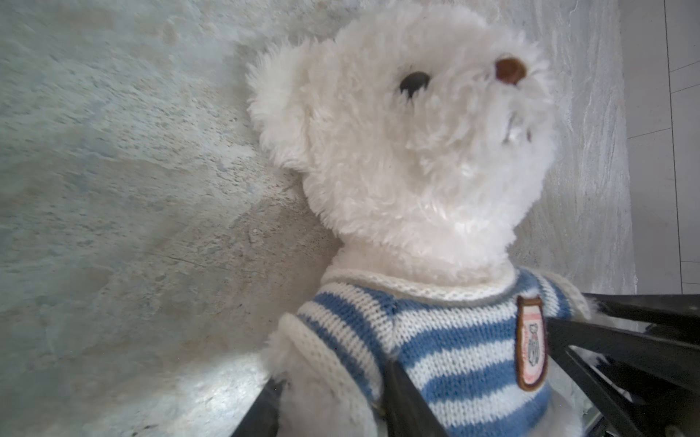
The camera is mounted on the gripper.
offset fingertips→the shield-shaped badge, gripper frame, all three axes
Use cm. right by 8.3 / up by 0.3 / forward by 1.0
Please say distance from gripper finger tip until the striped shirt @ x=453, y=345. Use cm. 4.5
